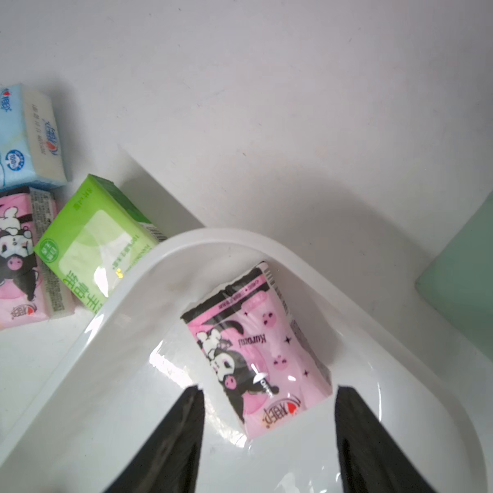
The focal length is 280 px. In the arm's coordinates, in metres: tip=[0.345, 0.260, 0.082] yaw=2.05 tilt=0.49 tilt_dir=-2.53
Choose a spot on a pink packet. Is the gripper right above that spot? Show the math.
Pink packet: pixel (274, 378)
Where the gripper would land: (268, 358)
Error right in the image ≈ 0.003 m
Error up in the image ≈ -0.009 m
Image right, in the arm's axes = (cos(yaw), sin(yaw)) = (cos(2.05), sin(2.05)) = (-0.461, 0.887)
Image up, in the arm's axes = (-sin(yaw), cos(yaw)) = (-0.887, -0.461)
Move = error right * image right + error up * image up = 0.003 * (-0.461, 0.887) + (-0.009) * (-0.887, -0.461) = (0.007, 0.007) m
Target = tip + move = (0.345, 0.260) + (0.007, 0.007) = (0.352, 0.267) m
Distance to move = sqrt(0.007^2 + 0.007^2) = 0.010 m
Lined up (within 0.02 m)? 0.010 < 0.02, so yes
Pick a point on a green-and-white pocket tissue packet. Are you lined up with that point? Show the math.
Green-and-white pocket tissue packet: pixel (99, 237)
Where the gripper would land: (268, 358)
Error right in the image ≈ -0.092 m
Error up in the image ≈ 0.055 m
Image right, in the arm's axes = (cos(yaw), sin(yaw)) = (cos(2.05), sin(2.05)) = (-0.461, 0.887)
Image up, in the arm's axes = (-sin(yaw), cos(yaw)) = (-0.887, -0.461)
Move = error right * image right + error up * image up = -0.092 * (-0.461, 0.887) + 0.055 * (-0.887, -0.461) = (-0.006, -0.107) m
Target = tip + move = (0.345, 0.260) + (-0.006, -0.107) = (0.339, 0.153) m
Distance to move = sqrt((-0.006)^2 + (-0.107)^2) = 0.107 m
Lined up (within 0.02 m)? 0.107 >= 0.02, so no
